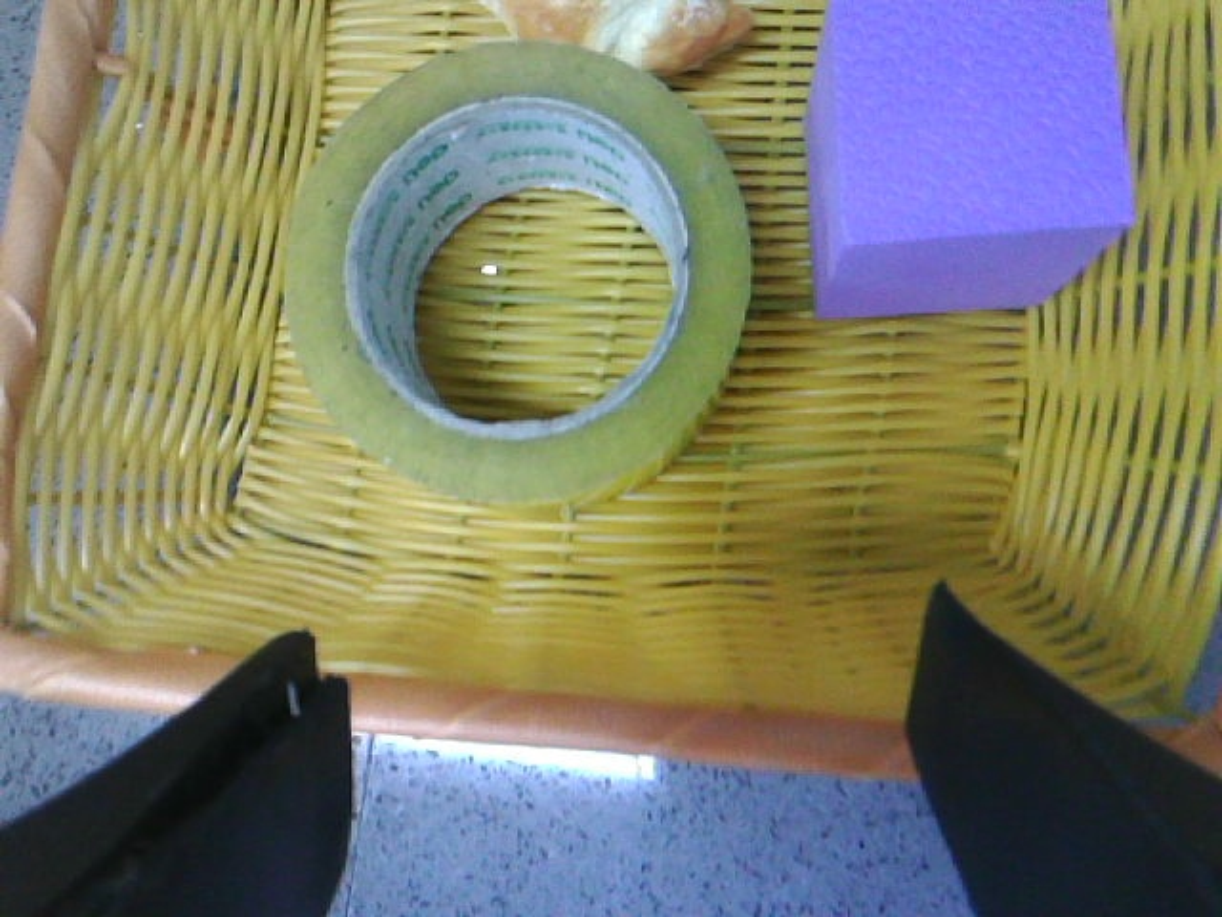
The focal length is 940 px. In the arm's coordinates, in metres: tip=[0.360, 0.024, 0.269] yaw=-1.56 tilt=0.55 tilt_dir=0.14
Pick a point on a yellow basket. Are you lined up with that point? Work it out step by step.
Yellow basket: at (722, 612)
Where the gripper would land: (664, 658)
Error right in the picture ≈ 0.014 m
Error up in the picture ≈ 0.010 m
Picture right, in the arm's axes = (cos(yaw), sin(yaw)) = (cos(-1.56), sin(-1.56)) = (0.011, -1.000)
Picture up, in the arm's axes = (-sin(yaw), cos(yaw)) = (1.000, 0.011)
Move = error right × picture right + error up × picture up = 0.014 × (0.011, -1.000) + 0.010 × (1.000, 0.011) = (0.010, -0.014) m
Target = tip + move = (0.360, 0.024) + (0.010, -0.014) = (0.370, 0.010) m
Distance to move = √(0.010² + (-0.014)²) = 0.017 m
Lined up (within 0.02 m)? 0.017 < 0.02, so yes
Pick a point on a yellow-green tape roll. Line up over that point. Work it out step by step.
Yellow-green tape roll: at (489, 123)
Where the gripper would land: (664, 658)
Error right in the picture ≈ -0.038 m
Error up in the picture ≈ 0.128 m
Picture right, in the arm's axes = (cos(yaw), sin(yaw)) = (cos(-1.56), sin(-1.56)) = (0.011, -1.000)
Picture up, in the arm's axes = (-sin(yaw), cos(yaw)) = (1.000, 0.011)
Move = error right × picture right + error up × picture up = -0.038 × (0.011, -1.000) + 0.128 × (1.000, 0.011) = (0.128, 0.039) m
Target = tip + move = (0.360, 0.024) + (0.128, 0.039) = (0.488, 0.063) m
Distance to move = √(0.128² + 0.039²) = 0.134 m
Lined up to begin with (within 0.02 m)? 0.134 ≥ 0.02, so no
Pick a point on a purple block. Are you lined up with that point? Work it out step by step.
Purple block: at (969, 148)
Where the gripper would land: (664, 658)
Error right in the picture ≈ 0.070 m
Error up in the picture ≈ 0.107 m
Picture right, in the arm's axes = (cos(yaw), sin(yaw)) = (cos(-1.56), sin(-1.56)) = (0.011, -1.000)
Picture up, in the arm's axes = (-sin(yaw), cos(yaw)) = (1.000, 0.011)
Move = error right × picture right + error up × picture up = 0.070 × (0.011, -1.000) + 0.107 × (1.000, 0.011) = (0.108, -0.069) m
Target = tip + move = (0.360, 0.024) + (0.108, -0.069) = (0.468, -0.045) m
Distance to move = √(0.108² + (-0.069)²) = 0.128 m
Lined up (within 0.02 m)? 0.128 ≥ 0.02, so no
